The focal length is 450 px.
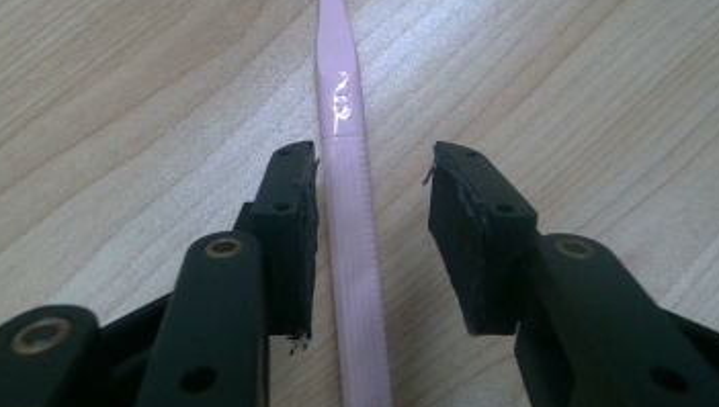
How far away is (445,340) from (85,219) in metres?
0.106

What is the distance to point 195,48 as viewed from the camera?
0.129 meters

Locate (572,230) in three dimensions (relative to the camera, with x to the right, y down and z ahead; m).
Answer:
(0.061, 0.008, 0.130)

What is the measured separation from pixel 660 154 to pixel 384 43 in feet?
0.292

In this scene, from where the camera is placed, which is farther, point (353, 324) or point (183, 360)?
point (353, 324)

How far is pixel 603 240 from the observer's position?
0.427 ft

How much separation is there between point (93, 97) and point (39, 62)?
0.020 meters

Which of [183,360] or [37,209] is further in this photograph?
[37,209]

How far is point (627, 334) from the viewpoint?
5.8 centimetres

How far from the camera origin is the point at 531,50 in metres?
0.135

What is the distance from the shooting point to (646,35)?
0.138 m

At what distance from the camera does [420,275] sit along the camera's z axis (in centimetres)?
12.6

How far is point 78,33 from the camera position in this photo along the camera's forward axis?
12.7 cm

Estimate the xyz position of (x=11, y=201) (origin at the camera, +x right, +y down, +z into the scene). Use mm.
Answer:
(-98, -1, 121)

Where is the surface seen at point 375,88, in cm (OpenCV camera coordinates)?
(0.5, -3.4, 13.1)

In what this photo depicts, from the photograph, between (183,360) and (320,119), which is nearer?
(183,360)

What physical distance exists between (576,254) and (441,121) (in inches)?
2.64

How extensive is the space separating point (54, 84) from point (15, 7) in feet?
0.091

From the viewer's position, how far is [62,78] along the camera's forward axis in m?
0.126

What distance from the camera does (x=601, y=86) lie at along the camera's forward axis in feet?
0.444

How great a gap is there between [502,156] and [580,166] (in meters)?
0.023
